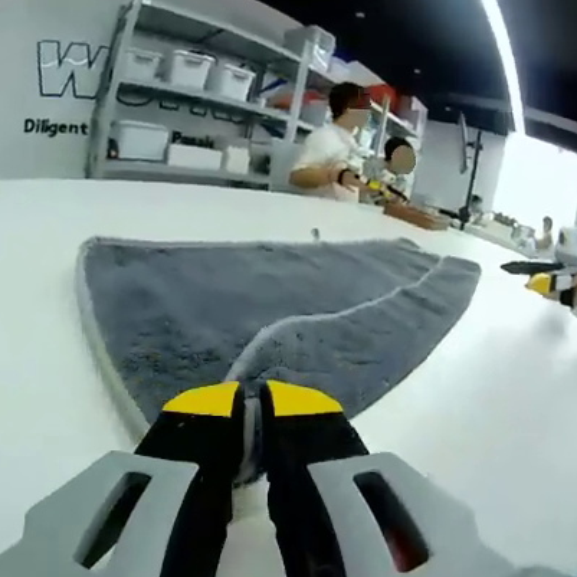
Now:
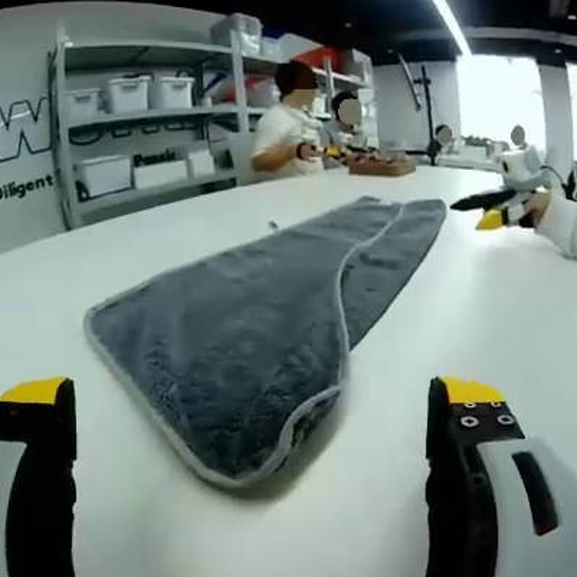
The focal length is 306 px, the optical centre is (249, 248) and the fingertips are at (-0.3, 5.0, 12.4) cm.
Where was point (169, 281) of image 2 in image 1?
[188, 251]
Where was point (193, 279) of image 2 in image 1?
[219, 260]
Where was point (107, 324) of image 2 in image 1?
[101, 274]
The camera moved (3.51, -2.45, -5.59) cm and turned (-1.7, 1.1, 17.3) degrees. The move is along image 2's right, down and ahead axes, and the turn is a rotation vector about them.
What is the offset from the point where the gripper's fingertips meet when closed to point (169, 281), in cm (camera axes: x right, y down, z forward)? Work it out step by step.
In image 1: (188, 251)
Lens distortion: too large to triangulate
Depth ≈ 36.3 cm
Right of the camera ≈ -9.7 cm
Down from the camera ≈ 4.0 cm
Offset = (right, down, depth) − fingertips = (-9.7, 4.0, 36.3) − (-0.3, 5.0, 12.4) = (-9.4, -1.0, 23.9) cm
If I closed now, would that point be between the fingertips? no
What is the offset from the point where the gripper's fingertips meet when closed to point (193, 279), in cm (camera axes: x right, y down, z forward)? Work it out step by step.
In image 1: (219, 260)
Lens distortion: small
Corrected for the turn = (219, 260) rotated by (1.7, -1.1, -17.3) degrees = (217, 260)
Disparity in x = 217 − 193 = 24 px
Pixels from centre = 217 − 249 = -32 px
Depth = (focal length × move right − pixels from centre × move ahead) / disparity = (306 × 3.51 − (-32) × (-5.59)) / 24 = (1074.06 − 178.88) / 24 = 895.18 / 24 = 37.3 cm
Right of the camera = (x − centre x) × depth / focal length = (193 − 249) × 37.3 / 306 = -6.8 cm
Down from the camera = (y − centre y) × depth / focal length = (279 − 248) × 37.3 / 306 = 3.8 cm
Offset = (right, down, depth) − fingertips = (-6.8, 3.8, 37.3) − (-0.3, 5.0, 12.4) = (-6.5, -1.2, 24.9) cm
If I closed now, would that point be between the fingertips? no
